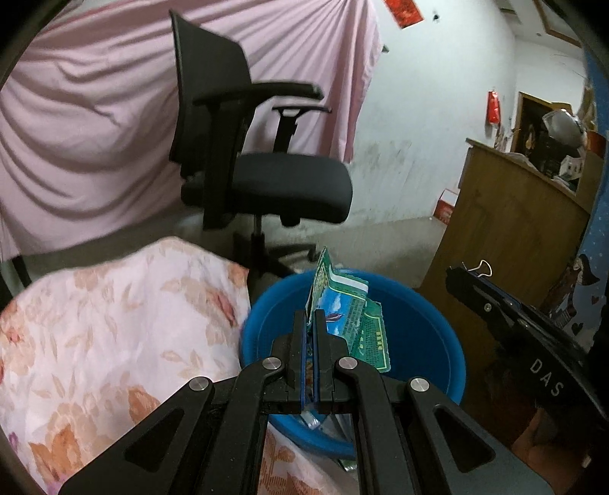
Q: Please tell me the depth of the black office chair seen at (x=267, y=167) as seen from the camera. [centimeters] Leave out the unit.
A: 57.9
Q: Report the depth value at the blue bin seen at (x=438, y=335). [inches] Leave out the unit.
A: 10.7
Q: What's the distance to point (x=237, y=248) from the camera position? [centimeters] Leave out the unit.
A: 109.5
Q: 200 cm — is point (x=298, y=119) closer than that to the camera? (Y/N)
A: Y
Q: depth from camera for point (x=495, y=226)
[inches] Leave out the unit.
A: 18.5
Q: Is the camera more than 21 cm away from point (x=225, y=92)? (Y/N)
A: Y
